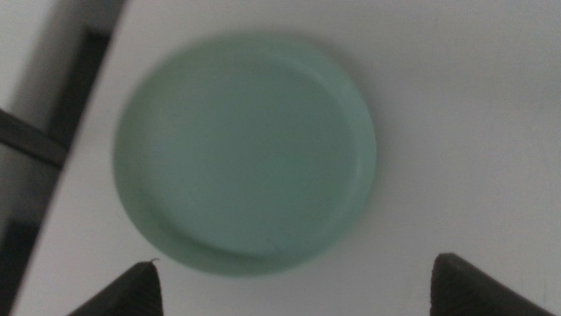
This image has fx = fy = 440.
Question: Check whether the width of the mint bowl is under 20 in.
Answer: yes

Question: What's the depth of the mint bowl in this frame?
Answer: 13 in

